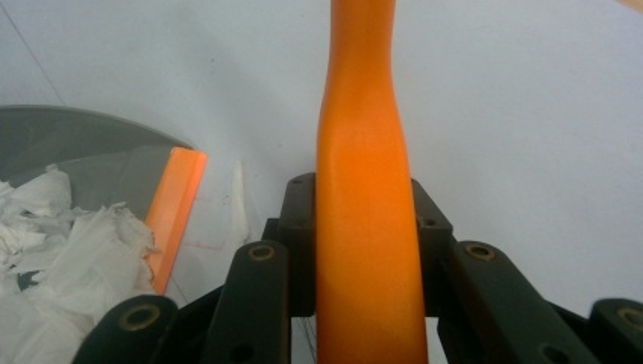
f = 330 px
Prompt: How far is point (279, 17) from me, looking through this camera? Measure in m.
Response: about 0.206 metres

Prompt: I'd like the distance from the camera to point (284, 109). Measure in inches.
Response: about 7.0 inches

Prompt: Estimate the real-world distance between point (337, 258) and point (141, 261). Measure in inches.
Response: about 3.9 inches

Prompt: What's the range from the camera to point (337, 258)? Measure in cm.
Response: about 7.3 centimetres

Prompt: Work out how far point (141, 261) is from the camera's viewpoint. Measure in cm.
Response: about 13.4 centimetres

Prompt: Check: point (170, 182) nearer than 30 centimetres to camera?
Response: yep

